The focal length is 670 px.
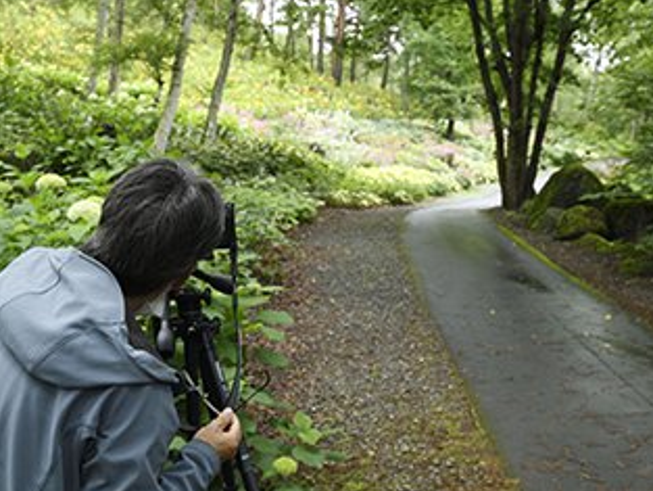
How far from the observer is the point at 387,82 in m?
42.0

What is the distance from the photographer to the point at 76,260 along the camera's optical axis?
4.78ft

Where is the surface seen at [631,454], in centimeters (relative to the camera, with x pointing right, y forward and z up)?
(200, 454, -138)

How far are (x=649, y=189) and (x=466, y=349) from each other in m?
5.44

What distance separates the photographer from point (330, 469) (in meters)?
4.12

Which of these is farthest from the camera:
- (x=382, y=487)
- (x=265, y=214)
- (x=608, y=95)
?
(x=608, y=95)

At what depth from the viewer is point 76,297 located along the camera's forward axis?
1340 millimetres

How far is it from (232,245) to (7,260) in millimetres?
1722

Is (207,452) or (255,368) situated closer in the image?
(207,452)

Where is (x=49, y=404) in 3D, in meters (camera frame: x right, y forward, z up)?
(-0.54, 1.28, -0.31)

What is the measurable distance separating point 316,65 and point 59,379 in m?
41.5

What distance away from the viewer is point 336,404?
5.06m

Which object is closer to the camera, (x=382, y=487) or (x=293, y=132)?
(x=382, y=487)

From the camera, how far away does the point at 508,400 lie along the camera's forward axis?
531cm

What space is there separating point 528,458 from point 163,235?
362 cm

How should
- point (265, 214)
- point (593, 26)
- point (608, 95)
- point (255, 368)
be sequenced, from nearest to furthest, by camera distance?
point (255, 368) < point (265, 214) < point (608, 95) < point (593, 26)

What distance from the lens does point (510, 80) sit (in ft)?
51.9

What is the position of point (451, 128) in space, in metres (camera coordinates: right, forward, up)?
(5.95, 32.92, 5.59)

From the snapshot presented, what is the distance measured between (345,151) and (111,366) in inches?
824

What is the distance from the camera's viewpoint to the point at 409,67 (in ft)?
113

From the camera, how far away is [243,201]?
32.1 ft

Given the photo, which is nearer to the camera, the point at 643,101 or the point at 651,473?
the point at 651,473

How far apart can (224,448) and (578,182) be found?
14.1 metres
